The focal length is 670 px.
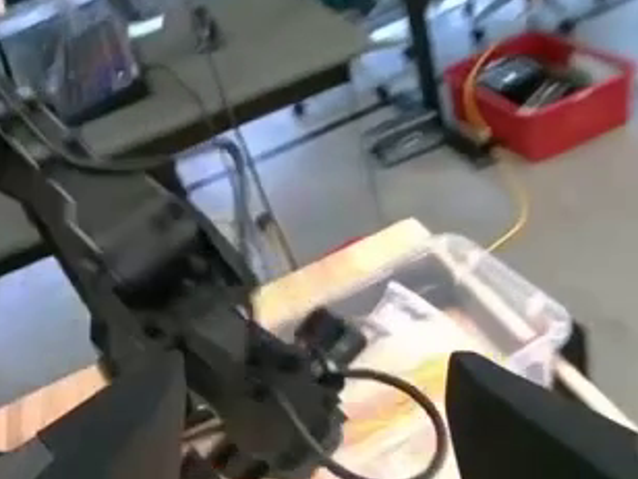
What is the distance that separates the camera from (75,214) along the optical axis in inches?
15.09

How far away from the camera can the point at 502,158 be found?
2.587m

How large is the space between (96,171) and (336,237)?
2.063 m

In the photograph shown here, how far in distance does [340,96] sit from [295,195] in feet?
2.761

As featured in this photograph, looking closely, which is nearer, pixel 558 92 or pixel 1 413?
pixel 1 413

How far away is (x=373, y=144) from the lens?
114.53 inches

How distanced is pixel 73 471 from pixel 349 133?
3.045 m

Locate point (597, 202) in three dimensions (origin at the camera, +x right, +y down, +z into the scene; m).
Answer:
(0.885, -0.117, 2.246)

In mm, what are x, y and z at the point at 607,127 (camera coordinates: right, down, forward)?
(1025, -398, 2520)

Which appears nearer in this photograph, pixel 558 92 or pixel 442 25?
pixel 558 92

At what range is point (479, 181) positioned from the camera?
8.233 ft

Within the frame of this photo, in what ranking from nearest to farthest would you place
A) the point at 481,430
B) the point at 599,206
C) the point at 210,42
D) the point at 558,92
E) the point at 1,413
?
the point at 481,430 → the point at 1,413 → the point at 210,42 → the point at 599,206 → the point at 558,92

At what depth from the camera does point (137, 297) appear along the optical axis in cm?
36.8

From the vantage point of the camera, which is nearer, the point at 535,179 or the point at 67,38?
the point at 67,38

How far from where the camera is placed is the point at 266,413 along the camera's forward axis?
0.355 metres

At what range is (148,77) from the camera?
109.4cm

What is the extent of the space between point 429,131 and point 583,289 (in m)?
1.126

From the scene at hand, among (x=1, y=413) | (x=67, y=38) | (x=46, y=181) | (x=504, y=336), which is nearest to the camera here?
(x=46, y=181)

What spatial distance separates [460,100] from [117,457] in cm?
280.9

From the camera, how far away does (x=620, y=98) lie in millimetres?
2456

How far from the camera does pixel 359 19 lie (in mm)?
3146

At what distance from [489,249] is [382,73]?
1.430m

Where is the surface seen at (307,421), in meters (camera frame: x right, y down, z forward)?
(-0.007, 0.105, 0.382)
